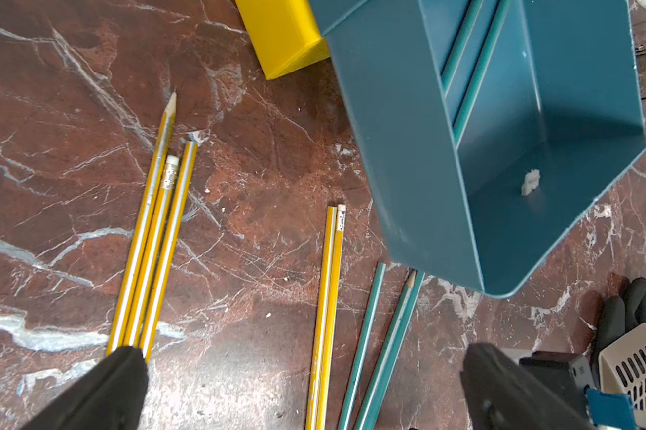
[INFO] left-right and up-down from the gripper axis to the drawer at pixel <395, 135>: Right 4.1 cm / up 3.5 cm.
[INFO] the drawer at pixel <395, 135> depth along approach from fingertips: 7.8 cm.
